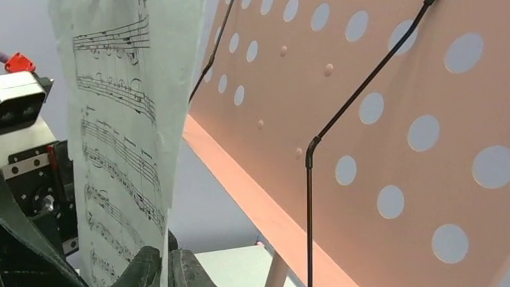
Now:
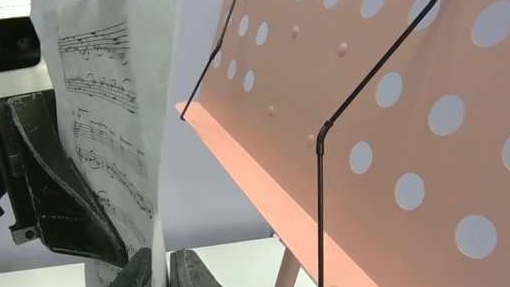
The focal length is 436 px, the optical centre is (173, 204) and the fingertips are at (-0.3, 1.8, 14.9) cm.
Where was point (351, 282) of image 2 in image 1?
[337, 286]
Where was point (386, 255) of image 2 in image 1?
[370, 261]
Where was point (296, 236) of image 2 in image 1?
[285, 243]
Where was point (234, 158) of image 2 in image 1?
[225, 168]
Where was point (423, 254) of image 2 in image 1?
[403, 260]
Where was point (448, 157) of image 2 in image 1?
[425, 171]
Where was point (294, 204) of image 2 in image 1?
[283, 213]
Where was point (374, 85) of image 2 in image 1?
[358, 104]
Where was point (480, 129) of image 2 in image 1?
[453, 147]
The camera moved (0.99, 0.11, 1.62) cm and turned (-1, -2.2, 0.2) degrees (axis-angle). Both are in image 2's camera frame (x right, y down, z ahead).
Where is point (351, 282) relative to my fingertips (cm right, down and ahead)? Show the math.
Same point in image 1: (337, 286)
Lens distortion: small
Without the rotation = (337, 286) rotated by (1, 2.2, -0.2) degrees = (356, 279)
Disparity in x = 356 - 351 = 5 px, too small to triangulate
Estimated depth ~ 25.6 cm
Right of the camera = (x - centre x) * depth / focal length = (351 - 173) * 25.6 / 436 = 10.5 cm
Down from the camera = (y - centre y) * depth / focal length = (282 - 204) * 25.6 / 436 = 4.6 cm
From the fingertips = (right, down, depth) - fingertips = (10.5, 4.6, 25.6) - (-0.3, 1.8, 14.9) = (10.8, 2.8, 10.7) cm
Between the fingers? no
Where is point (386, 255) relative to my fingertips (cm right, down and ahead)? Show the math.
Same point in image 1: (370, 261)
Lens distortion: small
Without the rotation = (370, 261) rotated by (1, 2.2, -0.2) degrees = (390, 254)
Disparity in x = 390 - 386 = 4 px, too small to triangulate
Estimated depth ~ 24.9 cm
Right of the camera = (x - centre x) * depth / focal length = (386 - 173) * 24.9 / 436 = 12.2 cm
Down from the camera = (y - centre y) * depth / focal length = (255 - 204) * 24.9 / 436 = 2.9 cm
From the fingertips = (right, down, depth) - fingertips = (12.2, 2.9, 24.9) - (-0.3, 1.8, 14.9) = (12.5, 1.1, 10.0) cm
Between the fingers? no
